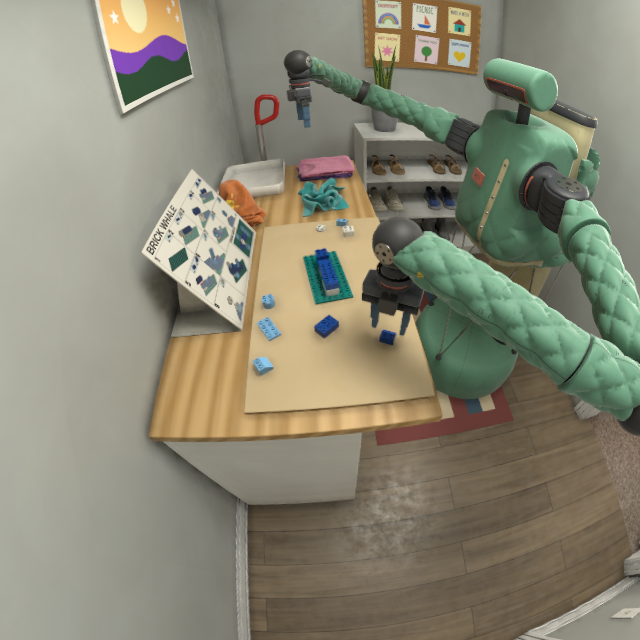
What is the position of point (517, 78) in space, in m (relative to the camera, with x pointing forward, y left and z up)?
(0.566, -0.494, 0.604)

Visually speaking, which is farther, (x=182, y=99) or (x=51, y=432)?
(x=182, y=99)

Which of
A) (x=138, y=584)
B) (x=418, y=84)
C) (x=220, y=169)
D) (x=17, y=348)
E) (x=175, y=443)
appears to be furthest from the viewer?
(x=418, y=84)

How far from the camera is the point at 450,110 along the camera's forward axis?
1.65 meters

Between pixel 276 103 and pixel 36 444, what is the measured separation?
1.62 m

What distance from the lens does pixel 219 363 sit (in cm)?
71.8

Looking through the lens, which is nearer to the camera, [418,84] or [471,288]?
[471,288]

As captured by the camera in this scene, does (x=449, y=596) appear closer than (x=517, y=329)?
No

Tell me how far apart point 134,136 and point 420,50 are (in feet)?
5.43

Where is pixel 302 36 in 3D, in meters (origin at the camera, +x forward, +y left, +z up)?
(1.314, 0.094, 1.519)

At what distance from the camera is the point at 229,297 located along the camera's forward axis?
30.78 inches

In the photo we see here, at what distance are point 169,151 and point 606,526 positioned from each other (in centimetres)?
221.6

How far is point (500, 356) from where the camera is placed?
128.7 centimetres

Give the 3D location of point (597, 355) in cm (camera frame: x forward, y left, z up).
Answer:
(33.5, -37.5, -4.8)

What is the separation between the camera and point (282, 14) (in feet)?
3.96

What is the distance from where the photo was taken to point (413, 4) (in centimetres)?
115.0

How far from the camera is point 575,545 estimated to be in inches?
33.80

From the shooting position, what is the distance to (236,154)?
5.485 feet

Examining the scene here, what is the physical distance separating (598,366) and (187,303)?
0.87 meters

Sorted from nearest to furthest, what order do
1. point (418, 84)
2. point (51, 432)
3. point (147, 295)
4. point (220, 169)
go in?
point (51, 432), point (147, 295), point (220, 169), point (418, 84)

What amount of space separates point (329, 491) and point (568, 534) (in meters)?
1.07

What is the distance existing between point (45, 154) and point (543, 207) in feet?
3.40

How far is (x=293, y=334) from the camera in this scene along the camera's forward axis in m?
0.75
